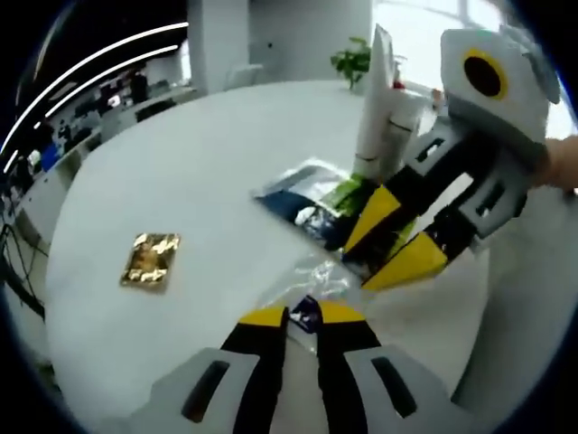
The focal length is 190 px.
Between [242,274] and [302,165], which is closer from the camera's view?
[242,274]

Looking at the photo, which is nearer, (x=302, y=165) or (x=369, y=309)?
(x=369, y=309)

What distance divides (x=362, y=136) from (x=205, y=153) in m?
0.248

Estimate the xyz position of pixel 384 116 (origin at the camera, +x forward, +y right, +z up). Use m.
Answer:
(0.168, 0.097, 0.106)

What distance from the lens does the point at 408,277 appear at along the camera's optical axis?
0.077 m

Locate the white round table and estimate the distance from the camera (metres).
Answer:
[199, 154], 0.291 metres

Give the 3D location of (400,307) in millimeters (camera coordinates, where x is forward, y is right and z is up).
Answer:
(119, 83, -70)

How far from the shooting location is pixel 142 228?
17.2cm

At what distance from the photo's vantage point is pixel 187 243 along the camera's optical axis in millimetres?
161

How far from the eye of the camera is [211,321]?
114 millimetres

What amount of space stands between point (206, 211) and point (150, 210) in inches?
3.41

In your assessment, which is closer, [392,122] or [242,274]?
[242,274]

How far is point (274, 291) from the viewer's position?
133mm

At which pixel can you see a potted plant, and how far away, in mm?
(352,61), 701 mm

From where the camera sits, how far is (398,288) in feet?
0.429

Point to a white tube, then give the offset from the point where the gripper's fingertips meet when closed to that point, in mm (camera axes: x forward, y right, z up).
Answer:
(381, 114), offset (42, 96, 158)

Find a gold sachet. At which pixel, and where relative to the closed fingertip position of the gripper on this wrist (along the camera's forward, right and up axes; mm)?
(150, 259), offset (20, -135, 9)

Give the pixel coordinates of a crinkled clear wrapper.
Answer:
(310,279)

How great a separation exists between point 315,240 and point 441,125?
140 mm

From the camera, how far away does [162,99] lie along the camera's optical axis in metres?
1.571

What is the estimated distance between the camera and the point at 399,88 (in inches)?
6.56

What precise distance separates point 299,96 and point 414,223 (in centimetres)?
68.6
